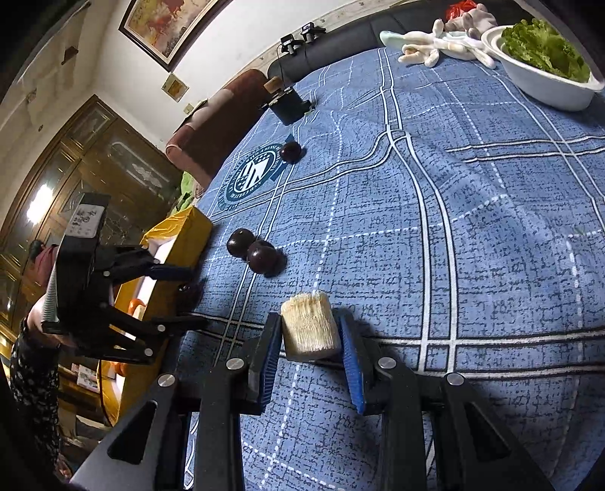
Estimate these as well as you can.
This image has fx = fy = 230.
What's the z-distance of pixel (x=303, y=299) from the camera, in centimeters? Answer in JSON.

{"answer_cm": 11.3}

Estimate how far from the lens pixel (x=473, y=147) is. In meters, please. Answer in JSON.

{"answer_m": 0.125}

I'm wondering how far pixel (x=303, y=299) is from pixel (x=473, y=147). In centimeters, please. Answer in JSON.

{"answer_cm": 16.3}

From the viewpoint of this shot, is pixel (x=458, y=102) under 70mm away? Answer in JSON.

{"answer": false}

